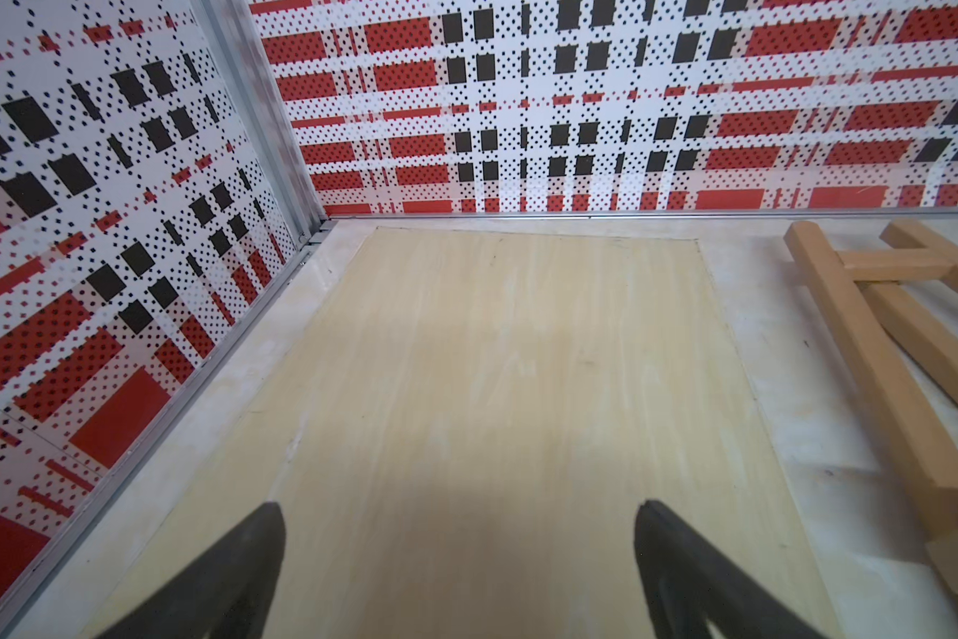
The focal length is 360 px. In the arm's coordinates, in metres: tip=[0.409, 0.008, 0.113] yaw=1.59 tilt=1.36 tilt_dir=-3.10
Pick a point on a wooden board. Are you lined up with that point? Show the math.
Wooden board: pixel (495, 362)
Where the gripper would land, going straight down: (480, 620)
Gap right in the image ≈ 0.017 m
Gap up in the image ≈ 0.129 m
Image right, in the arm's axes = (cos(yaw), sin(yaw)) = (cos(1.59), sin(1.59)) = (-0.019, 1.000)
Image up, in the arm's axes = (-sin(yaw), cos(yaw)) = (-1.000, -0.019)
Move = gap right * image right + gap up * image up = 0.017 * (-0.019, 1.000) + 0.129 * (-1.000, -0.019) = (-0.129, 0.015) m
Target = tip + move = (0.409, 0.008) + (-0.129, 0.015) = (0.280, 0.023) m
Distance to move = sqrt((-0.129)^2 + 0.015^2) = 0.130 m
Lined up (within 0.02 m)? 0.130 >= 0.02, so no
